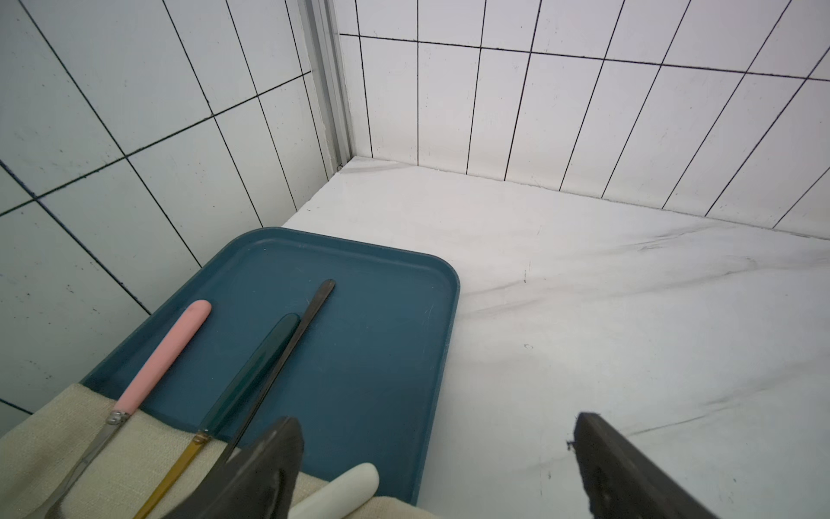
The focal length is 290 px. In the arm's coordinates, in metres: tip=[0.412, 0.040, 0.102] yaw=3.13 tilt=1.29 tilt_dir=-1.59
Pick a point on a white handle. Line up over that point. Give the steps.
White handle: pixel (346, 489)
Where the gripper would land: (417, 494)
Error right in the image ≈ -0.040 m
Error up in the image ≈ 0.001 m
Image right, in the arm's axes = (cos(yaw), sin(yaw)) = (cos(3.13), sin(3.13)) = (-1.000, 0.012)
Image up, in the arm's axes = (-sin(yaw), cos(yaw)) = (-0.012, -1.000)
Move = error right × image right + error up × image up = -0.040 × (-1.000, 0.012) + 0.001 × (-0.012, -1.000) = (0.040, -0.001) m
New position = tip + move = (0.412, 0.040) + (0.040, -0.001) = (0.452, 0.039) m
Length of the move = √(0.040² + (-0.001)²) = 0.040 m
Lined up before the move (within 0.02 m)? 0.040 ≥ 0.02, so no
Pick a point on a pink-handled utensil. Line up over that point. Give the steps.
Pink-handled utensil: pixel (170, 355)
Where the gripper would land: (417, 494)
Error right in the image ≈ -0.180 m
Error up in the image ≈ 0.073 m
Image right, in the arm's axes = (cos(yaw), sin(yaw)) = (cos(3.13), sin(3.13)) = (-1.000, 0.012)
Image up, in the arm's axes = (-sin(yaw), cos(yaw)) = (-0.012, -1.000)
Move = error right × image right + error up × image up = -0.180 × (-1.000, 0.012) + 0.073 × (-0.012, -1.000) = (0.179, -0.075) m
New position = tip + move = (0.412, 0.040) + (0.179, -0.075) = (0.591, -0.035) m
Length of the move = √(0.179² + (-0.075)²) = 0.194 m
Lined up before the move (within 0.02 m)? 0.194 ≥ 0.02, so no
